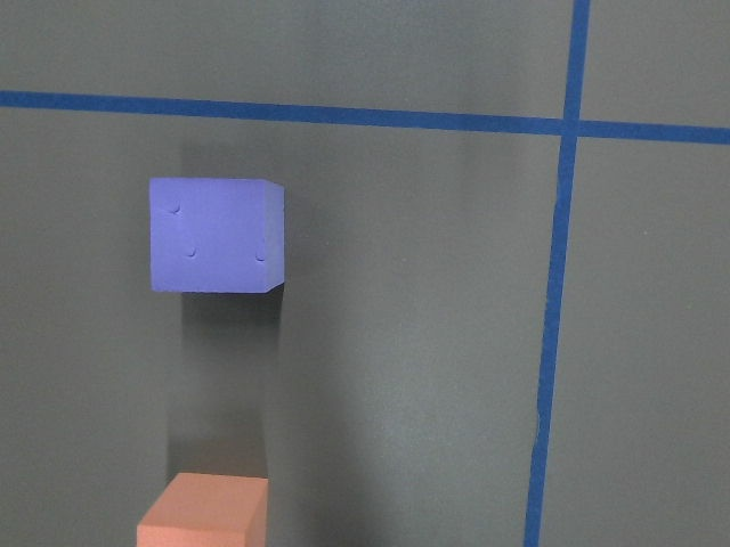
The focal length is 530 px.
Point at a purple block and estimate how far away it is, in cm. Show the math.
Position in the image: (217, 228)
Opposite edges: (151, 235), (283, 235)
Span in the image = 283 - 151 = 132 px
Actual span ≈ 7.4 cm
Depth = focal length * actual span / span in the image = 530 * 7.4 / 132 = 29.7 cm
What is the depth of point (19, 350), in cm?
34.8
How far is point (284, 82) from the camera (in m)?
0.328
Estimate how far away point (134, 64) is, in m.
0.329
